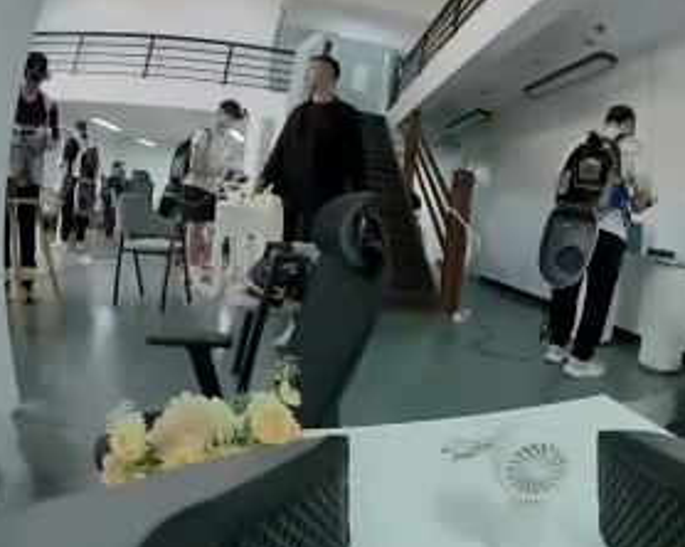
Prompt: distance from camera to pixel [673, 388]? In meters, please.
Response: 1.542 meters

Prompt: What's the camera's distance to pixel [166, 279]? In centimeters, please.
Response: 275.3 centimeters

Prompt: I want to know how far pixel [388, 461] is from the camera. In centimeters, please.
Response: 46.7 centimeters

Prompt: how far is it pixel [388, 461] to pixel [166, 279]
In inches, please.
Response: 104.3 inches

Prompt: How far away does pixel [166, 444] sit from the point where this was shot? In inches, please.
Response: 13.9 inches

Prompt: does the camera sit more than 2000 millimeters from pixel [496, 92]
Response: yes

